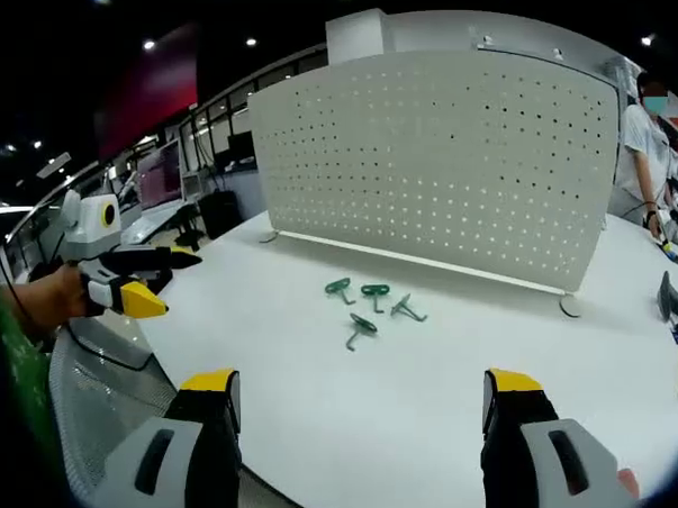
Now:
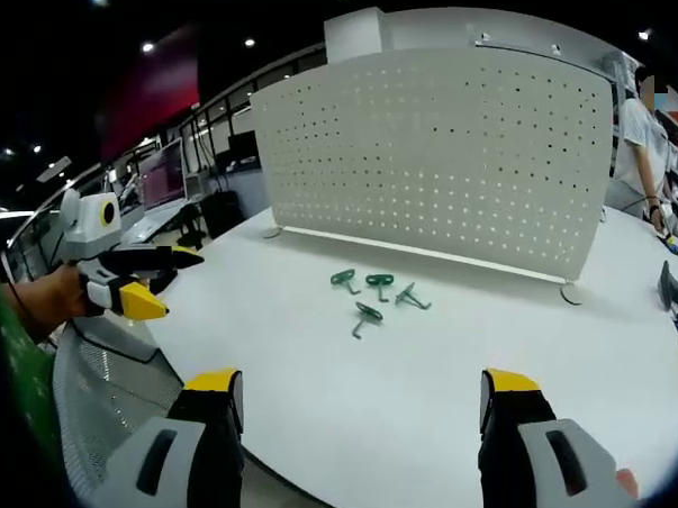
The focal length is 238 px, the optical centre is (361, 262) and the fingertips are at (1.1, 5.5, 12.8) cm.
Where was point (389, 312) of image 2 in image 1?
[384, 323]
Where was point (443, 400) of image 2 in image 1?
[439, 412]
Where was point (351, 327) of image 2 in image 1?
[345, 339]
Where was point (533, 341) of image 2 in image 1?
[530, 354]
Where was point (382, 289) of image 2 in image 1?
[378, 299]
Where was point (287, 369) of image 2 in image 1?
[281, 377]
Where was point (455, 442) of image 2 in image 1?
[454, 450]
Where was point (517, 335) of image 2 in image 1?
[515, 348]
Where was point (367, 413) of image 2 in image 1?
[361, 425]
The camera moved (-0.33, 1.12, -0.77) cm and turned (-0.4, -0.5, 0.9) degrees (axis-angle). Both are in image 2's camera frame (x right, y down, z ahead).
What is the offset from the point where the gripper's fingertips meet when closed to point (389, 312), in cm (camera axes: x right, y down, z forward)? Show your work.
In image 1: (384, 323)
Lens distortion: small
Without the rotation = (384, 323) rotated by (0.4, 0.5, -0.9) degrees = (387, 321)
Shift in y = 321 - 312 = 9 px, too small to triangulate
Depth by eye ~ 32.8 cm
Right of the camera = (x - centre x) * depth / focal length = (389 - 361) * 32.8 / 238 = 3.9 cm
Down from the camera = (y - centre y) * depth / focal length = (312 - 262) * 32.8 / 238 = 6.9 cm
From the fingertips = (right, down, depth) - fingertips = (3.9, 6.9, 32.8) - (1.1, 5.5, 12.8) = (2.8, 1.4, 20.0) cm
Would closing now pinch that exact spot? no
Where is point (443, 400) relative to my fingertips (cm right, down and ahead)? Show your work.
In image 1: (439, 412)
Lens distortion: too large to triangulate
Depth by eye ~ 20.6 cm
Right of the camera ~ 8.5 cm
Down from the camera ~ 14.3 cm
From the fingertips = (right, down, depth) - fingertips = (8.5, 14.3, 20.6) - (1.1, 5.5, 12.8) = (7.4, 8.8, 7.8) cm
Would closing now pinch that exact spot? no
